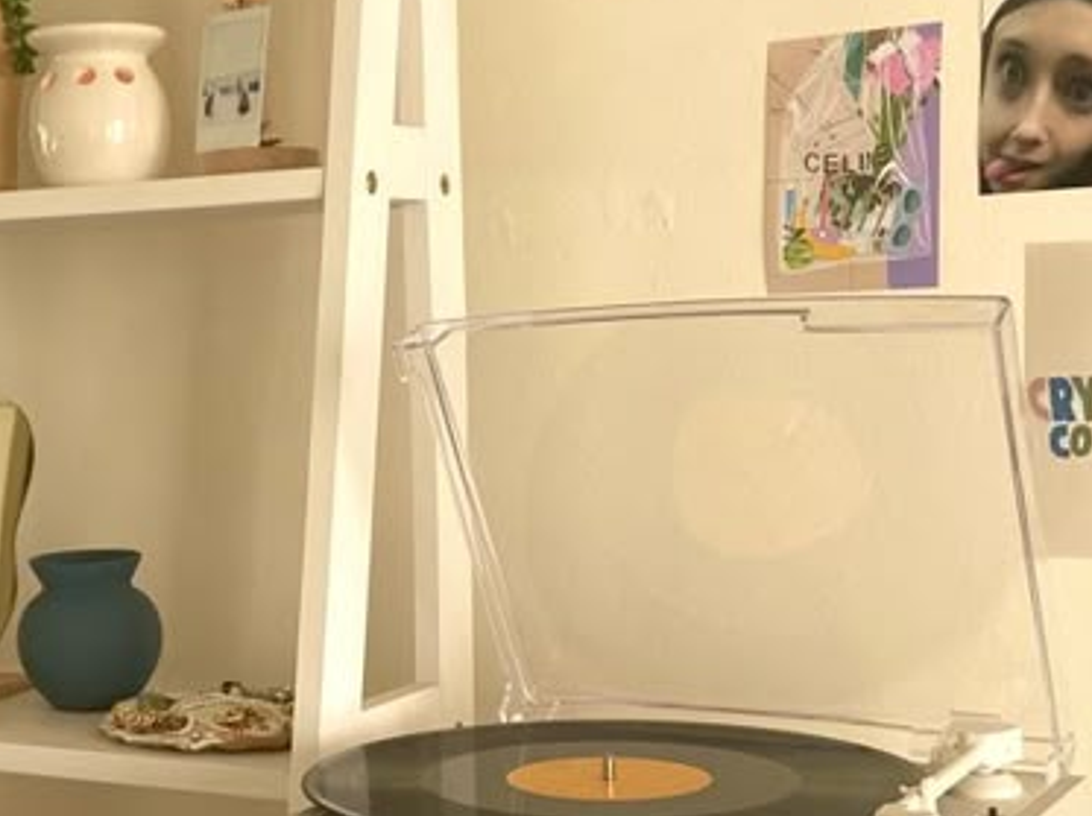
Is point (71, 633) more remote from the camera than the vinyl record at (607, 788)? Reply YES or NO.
YES
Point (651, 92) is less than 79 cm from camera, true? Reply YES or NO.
NO
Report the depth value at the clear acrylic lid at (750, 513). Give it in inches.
About 66.3 in.
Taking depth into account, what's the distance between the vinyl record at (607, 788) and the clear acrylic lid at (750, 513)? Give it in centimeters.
About 21.1 cm.
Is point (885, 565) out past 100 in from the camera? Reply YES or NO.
NO
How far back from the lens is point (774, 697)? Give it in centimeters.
It's roughly 174.0 cm from the lens.
